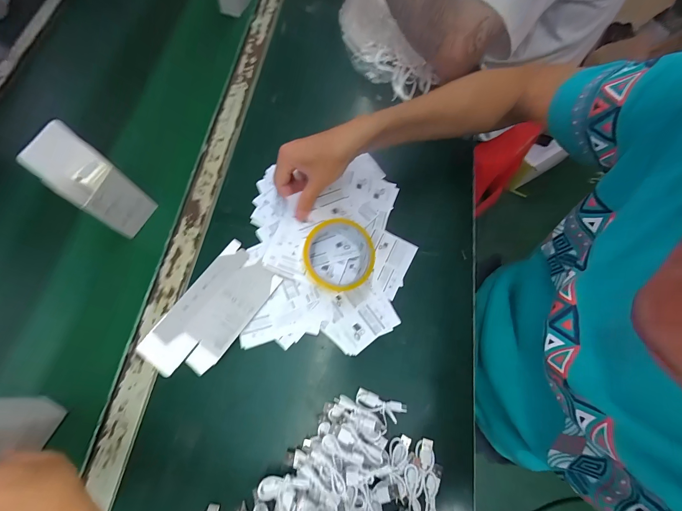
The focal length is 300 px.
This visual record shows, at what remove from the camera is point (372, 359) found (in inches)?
15.66

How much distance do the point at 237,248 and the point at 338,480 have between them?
1.021 ft

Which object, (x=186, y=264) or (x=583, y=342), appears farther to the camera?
(x=186, y=264)

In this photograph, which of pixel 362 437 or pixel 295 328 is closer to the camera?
pixel 362 437

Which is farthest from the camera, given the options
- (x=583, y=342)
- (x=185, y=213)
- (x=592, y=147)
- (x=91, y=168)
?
(x=185, y=213)

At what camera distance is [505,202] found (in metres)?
1.258

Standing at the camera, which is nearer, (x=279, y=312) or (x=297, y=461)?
(x=297, y=461)

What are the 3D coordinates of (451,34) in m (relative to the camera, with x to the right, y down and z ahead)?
(0.156, -0.313, 0.434)

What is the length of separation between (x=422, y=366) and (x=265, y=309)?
22.4cm

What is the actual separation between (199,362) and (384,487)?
0.260 meters

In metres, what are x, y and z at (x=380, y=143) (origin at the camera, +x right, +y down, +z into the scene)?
(0.052, -0.148, 0.404)

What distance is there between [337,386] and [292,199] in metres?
0.264

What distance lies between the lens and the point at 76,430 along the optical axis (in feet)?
1.218

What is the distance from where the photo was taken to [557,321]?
0.988ft

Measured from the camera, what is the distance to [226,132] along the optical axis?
510 millimetres

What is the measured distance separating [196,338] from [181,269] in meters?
0.104

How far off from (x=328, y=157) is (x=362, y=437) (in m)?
0.339

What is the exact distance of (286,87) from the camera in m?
0.551

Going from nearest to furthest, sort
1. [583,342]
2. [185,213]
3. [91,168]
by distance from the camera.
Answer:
[583,342] < [91,168] < [185,213]

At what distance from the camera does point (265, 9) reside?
2.029ft

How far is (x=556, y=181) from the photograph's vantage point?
3.951ft

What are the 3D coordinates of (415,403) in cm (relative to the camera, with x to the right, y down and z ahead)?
(9.3, 18.7, 38.4)

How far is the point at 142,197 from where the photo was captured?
1.425 feet
